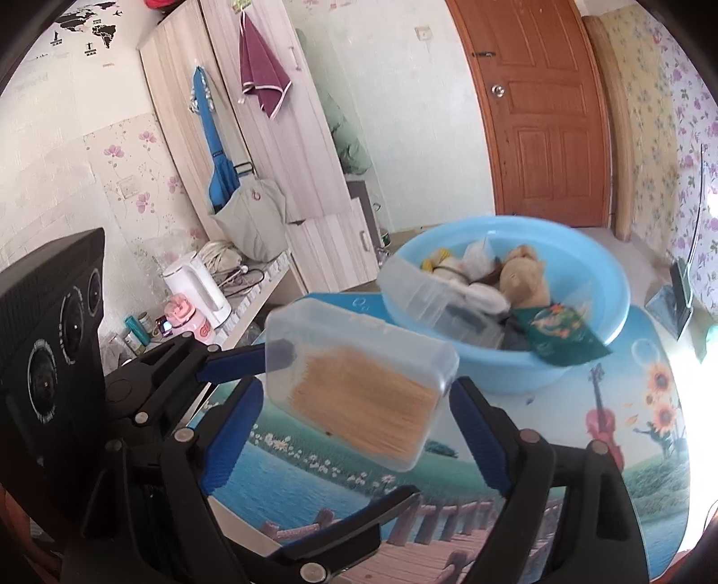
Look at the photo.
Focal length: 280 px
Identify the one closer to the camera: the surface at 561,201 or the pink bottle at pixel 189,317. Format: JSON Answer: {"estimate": "pink bottle at pixel 189,317"}
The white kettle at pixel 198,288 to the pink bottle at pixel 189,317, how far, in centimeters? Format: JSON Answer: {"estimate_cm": 8.8}
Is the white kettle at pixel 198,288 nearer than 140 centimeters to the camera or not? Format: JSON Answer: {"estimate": true}
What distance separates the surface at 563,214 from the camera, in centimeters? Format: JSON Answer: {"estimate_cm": 130.3}
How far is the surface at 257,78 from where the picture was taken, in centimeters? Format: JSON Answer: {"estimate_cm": 61.7}
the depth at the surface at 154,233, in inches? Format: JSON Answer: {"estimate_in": 34.2}
